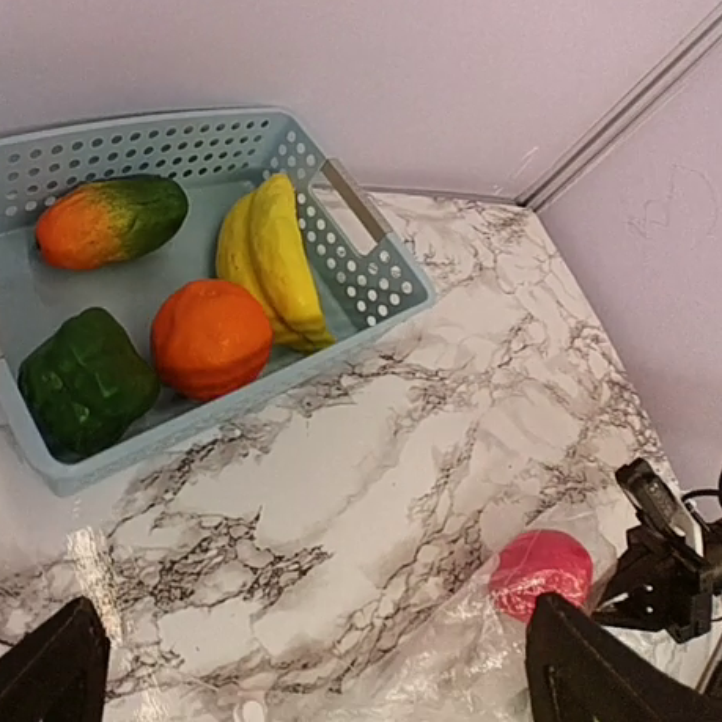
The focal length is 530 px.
**Which way, right or left, would the orange-to-dark-green oval plastic fruit at <117, 219> travel in the picture if someone kicked it straight away from the yellow plastic banana at <274, 233>?
(A) right
(B) left**
(B) left

**If you numbered the orange-to-dark-green oval plastic fruit at <117, 219> and the yellow plastic banana at <274, 233> from right to left, which would get number 1: the orange-to-dark-green oval plastic fruit at <117, 219> or the yellow plastic banana at <274, 233>?
(A) the yellow plastic banana
(B) the orange-to-dark-green oval plastic fruit**
(A) the yellow plastic banana

